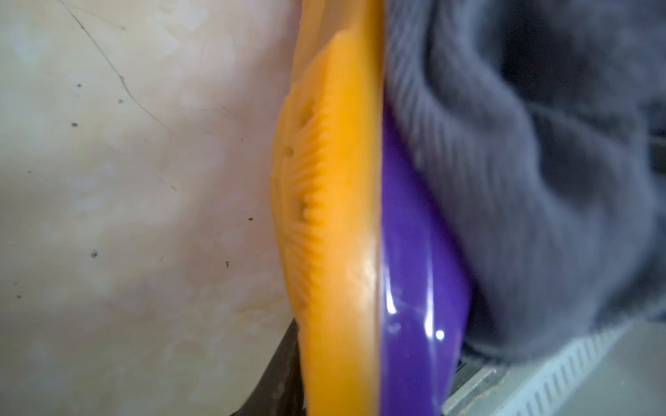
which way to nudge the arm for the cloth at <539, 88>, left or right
right
